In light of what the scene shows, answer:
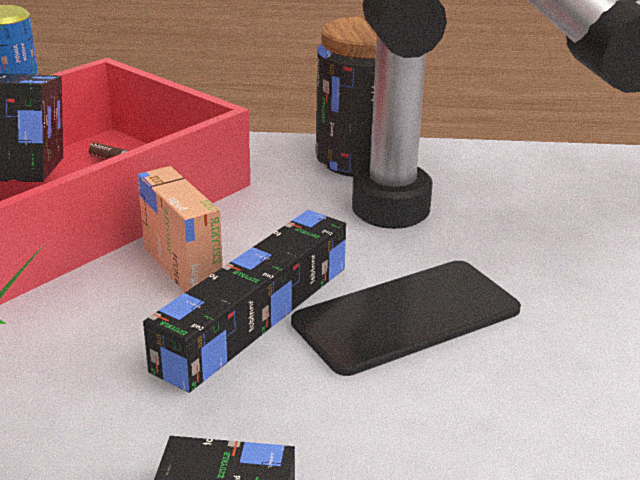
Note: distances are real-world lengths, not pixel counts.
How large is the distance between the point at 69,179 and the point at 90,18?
2.974m

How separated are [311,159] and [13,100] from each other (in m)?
0.306

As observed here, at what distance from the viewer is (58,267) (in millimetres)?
686

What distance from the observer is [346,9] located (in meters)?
3.604

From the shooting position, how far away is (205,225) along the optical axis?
644 millimetres

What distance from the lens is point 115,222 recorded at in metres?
0.715

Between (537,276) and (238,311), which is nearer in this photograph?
(238,311)

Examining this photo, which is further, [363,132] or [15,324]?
[363,132]

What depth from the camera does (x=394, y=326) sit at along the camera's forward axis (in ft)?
2.056

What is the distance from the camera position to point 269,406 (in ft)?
1.853

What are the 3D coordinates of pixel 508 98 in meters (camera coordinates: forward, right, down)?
(2.794, 0.589, -0.442)

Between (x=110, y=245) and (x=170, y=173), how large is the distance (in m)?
0.081

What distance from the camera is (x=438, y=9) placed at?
673 mm

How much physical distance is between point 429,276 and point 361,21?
0.277 m

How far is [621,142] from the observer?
251.9cm

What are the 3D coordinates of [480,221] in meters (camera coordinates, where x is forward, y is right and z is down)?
(0.776, 0.139, -0.016)

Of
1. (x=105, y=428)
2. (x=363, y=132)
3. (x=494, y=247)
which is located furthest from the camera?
(x=363, y=132)
